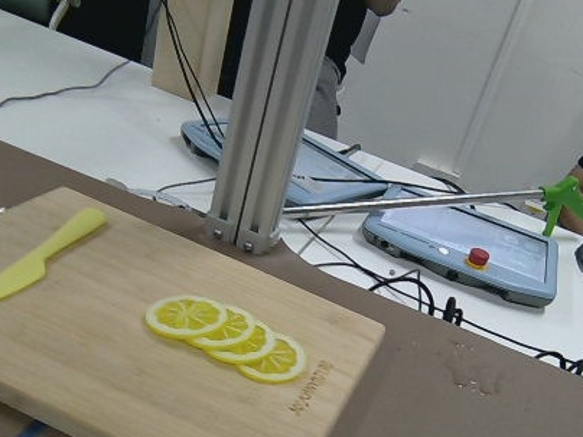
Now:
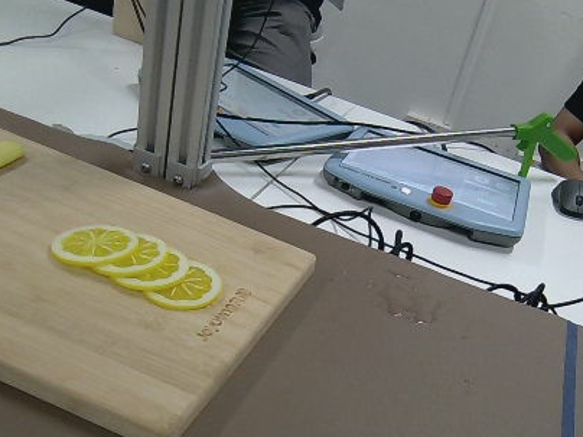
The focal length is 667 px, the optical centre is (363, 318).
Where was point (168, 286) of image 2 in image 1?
[258, 359]
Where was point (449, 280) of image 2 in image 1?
[504, 349]
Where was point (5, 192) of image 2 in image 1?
[94, 260]
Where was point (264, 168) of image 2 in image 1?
[306, 224]
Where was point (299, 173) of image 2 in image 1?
[338, 230]
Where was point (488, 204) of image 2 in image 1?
[520, 264]
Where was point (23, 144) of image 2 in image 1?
[105, 211]
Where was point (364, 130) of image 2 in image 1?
[397, 188]
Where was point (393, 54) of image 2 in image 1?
[405, 103]
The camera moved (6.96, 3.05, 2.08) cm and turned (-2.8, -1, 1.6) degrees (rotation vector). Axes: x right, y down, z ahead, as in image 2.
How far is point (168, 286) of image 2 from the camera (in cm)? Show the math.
Match in image 1: (258, 359)
Lens distortion: small
With the camera's turn undone = (258, 359) rotated by (2.8, 1, -1.6) degrees = (271, 329)
Disparity in x = 271 - 168 = 103 px
Pixels from centre = 271 - 363 = -92 px
Depth = (focal length * move right - pixels from centre * move ahead) / disparity = (667 * 6.96 - (-92) * 2.08) / 103 = (4642.32 - (-191.36)) / 103 = 4833.68 / 103 = 46.9 cm
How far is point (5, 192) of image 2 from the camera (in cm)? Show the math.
Match in image 1: (94, 260)
Lens distortion: small
With the camera's turn undone = (94, 260) rotated by (2.8, 1, -1.6) degrees = (104, 235)
Disparity in x = 104 - 5 = 99 px
Pixels from centre = 104 - 363 = -259 px
Depth = (focal length * move right - pixels from centre * move ahead) / disparity = (667 * 6.96 - (-259) * 2.08) / 99 = (4642.32 - (-538.72)) / 99 = 5181.04 / 99 = 52.3 cm
